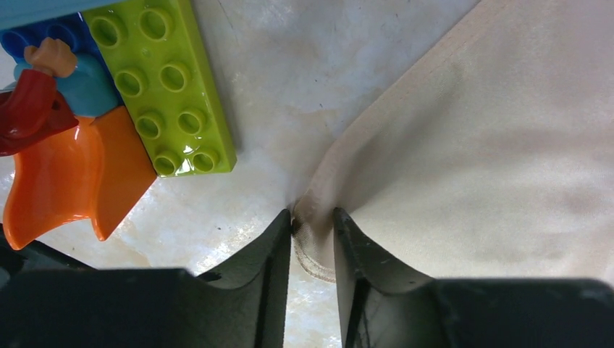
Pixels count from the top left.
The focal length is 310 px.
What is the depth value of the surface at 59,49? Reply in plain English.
I'd estimate 80mm.
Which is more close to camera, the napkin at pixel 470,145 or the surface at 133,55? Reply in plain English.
Going with the surface at 133,55.
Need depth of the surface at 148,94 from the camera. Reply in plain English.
The surface at 148,94 sits about 107mm away.
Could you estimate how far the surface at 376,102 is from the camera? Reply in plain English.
120mm from the camera.
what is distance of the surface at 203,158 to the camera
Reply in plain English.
Estimated at 122mm.
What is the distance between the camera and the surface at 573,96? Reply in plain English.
Roughly 115mm from the viewpoint.
